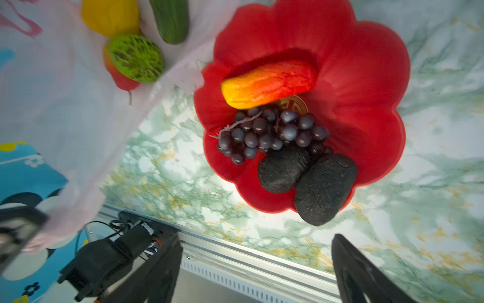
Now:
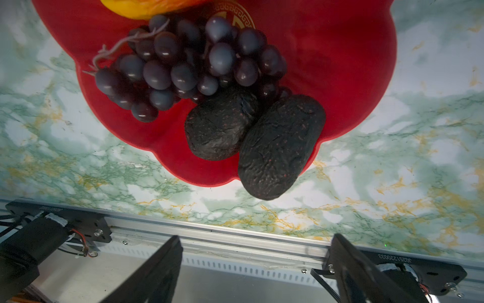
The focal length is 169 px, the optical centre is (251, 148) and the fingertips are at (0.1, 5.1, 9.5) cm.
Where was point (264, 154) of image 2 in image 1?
[315, 191]
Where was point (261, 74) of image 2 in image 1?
[312, 139]
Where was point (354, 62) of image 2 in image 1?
[377, 134]
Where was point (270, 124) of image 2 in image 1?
[319, 172]
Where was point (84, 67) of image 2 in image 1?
[208, 132]
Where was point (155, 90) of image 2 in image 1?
[249, 147]
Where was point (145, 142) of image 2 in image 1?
[231, 176]
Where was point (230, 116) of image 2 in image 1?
[291, 164]
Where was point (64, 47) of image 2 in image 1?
[202, 123]
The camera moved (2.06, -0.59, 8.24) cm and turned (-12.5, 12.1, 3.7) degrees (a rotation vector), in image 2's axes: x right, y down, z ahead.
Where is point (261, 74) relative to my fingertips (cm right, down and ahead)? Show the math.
Match in image 1: (312, 139)
Lens distortion: small, but non-square pixels can throw off triangulation
Depth by eye ≈ 13.5 cm
Right of the camera ≈ 0.8 cm
Down from the camera ≈ -5.5 cm
Offset = (right, down, depth) − fingertips = (0.8, -5.5, 13.5) − (0.1, 5.1, 9.5) = (0.7, -10.6, 4.0) cm
Would closing now pinch that exact spot? no
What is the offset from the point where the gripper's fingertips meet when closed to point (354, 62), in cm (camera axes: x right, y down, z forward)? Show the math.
Match in image 1: (377, 134)
Lens distortion: small, but non-square pixels can throw off triangulation
Depth by eye ≈ 12.7 cm
Right of the camera ≈ 7.7 cm
Down from the camera ≈ -6.0 cm
Offset = (right, down, depth) − fingertips = (7.7, -6.0, 12.7) − (0.1, 5.1, 9.5) = (7.6, -11.1, 3.2) cm
Would closing now pinch that exact spot? no
